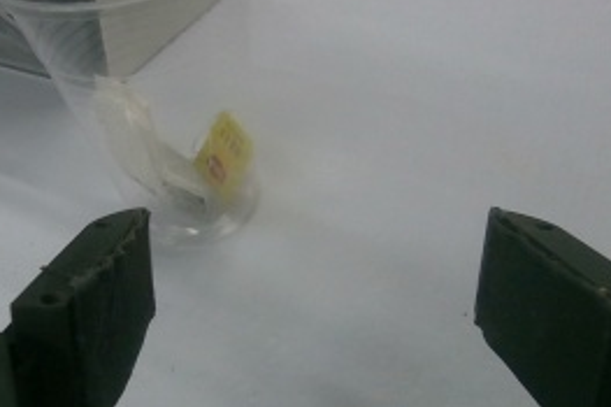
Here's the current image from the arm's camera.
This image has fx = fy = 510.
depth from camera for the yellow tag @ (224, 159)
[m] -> 0.18 meters.
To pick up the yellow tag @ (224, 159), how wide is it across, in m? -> 0.02 meters.
